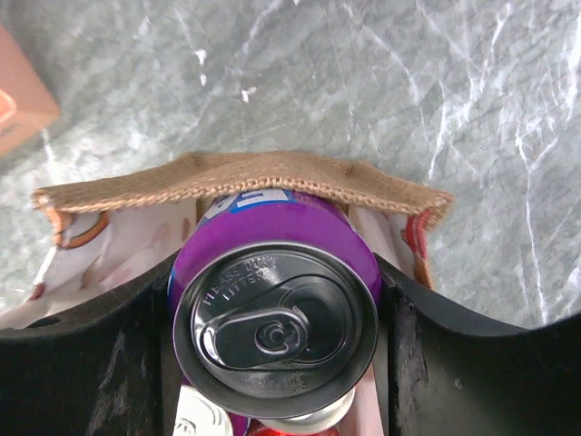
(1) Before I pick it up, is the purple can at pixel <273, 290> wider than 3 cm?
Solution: Yes.
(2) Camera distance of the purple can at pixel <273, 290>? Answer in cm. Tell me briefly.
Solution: 9.5 cm.
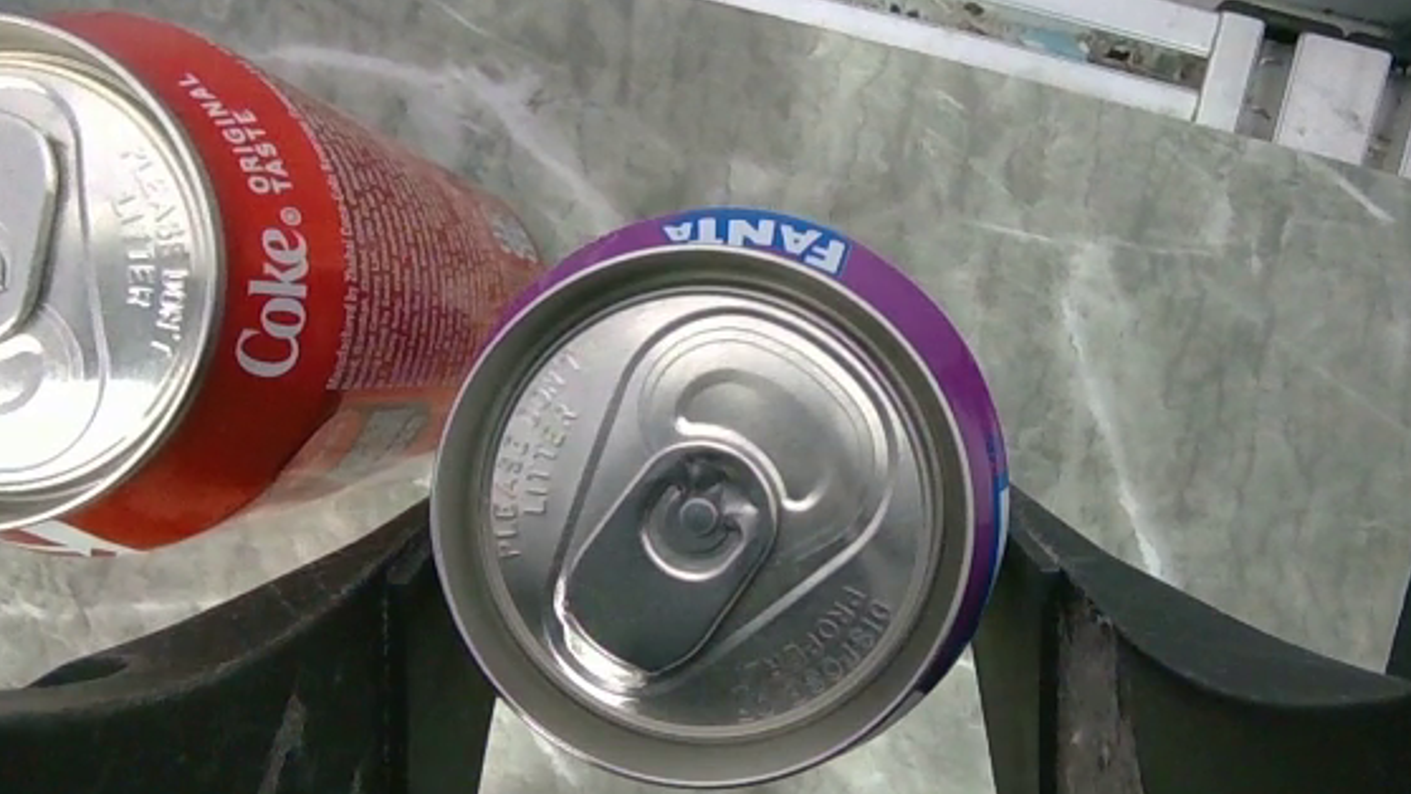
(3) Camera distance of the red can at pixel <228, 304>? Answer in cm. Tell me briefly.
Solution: 10.4 cm.
